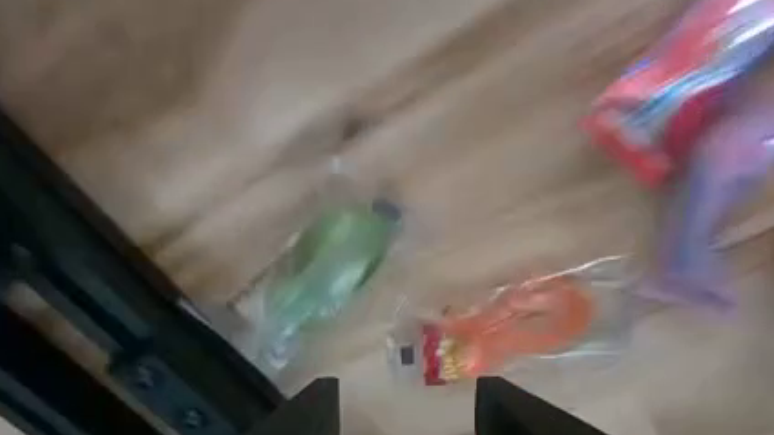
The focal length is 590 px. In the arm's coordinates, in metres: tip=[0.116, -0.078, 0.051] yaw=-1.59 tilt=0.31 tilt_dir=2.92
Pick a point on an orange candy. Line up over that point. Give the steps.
Orange candy: at (513, 326)
Where the gripper would land: (414, 219)
Error right in the image ≈ 0.034 m
Error up in the image ≈ -0.038 m
Image right, in the arm's axes = (cos(yaw), sin(yaw)) = (cos(-1.59), sin(-1.59)) = (-0.019, -1.000)
Image up, in the arm's axes = (-sin(yaw), cos(yaw)) = (1.000, -0.019)
Move = error right × image right + error up × image up = 0.034 × (-0.019, -1.000) + (-0.038) × (1.000, -0.019) = (-0.039, -0.033) m
New position = tip + move = (0.116, -0.078) + (-0.039, -0.033) = (0.077, -0.111) m
Length of the move = √((-0.039)² + (-0.033)²) = 0.051 m
Already lined up (within 0.02 m)? 0.051 ≥ 0.02, so no
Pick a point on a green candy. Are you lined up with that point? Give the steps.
Green candy: at (322, 271)
Where the gripper would land: (414, 219)
Error right in the image ≈ -0.027 m
Error up in the image ≈ -0.019 m
Image right, in the arm's axes = (cos(yaw), sin(yaw)) = (cos(-1.59), sin(-1.59)) = (-0.019, -1.000)
Image up, in the arm's axes = (-sin(yaw), cos(yaw)) = (1.000, -0.019)
Move = error right × image right + error up × image up = -0.027 × (-0.019, -1.000) + (-0.019) × (1.000, -0.019) = (-0.018, 0.027) m
New position = tip + move = (0.116, -0.078) + (-0.018, 0.027) = (0.098, -0.051) m
Length of the move = √((-0.018)² + 0.027²) = 0.032 m
Lined up (within 0.02 m)? 0.032 ≥ 0.02, so no
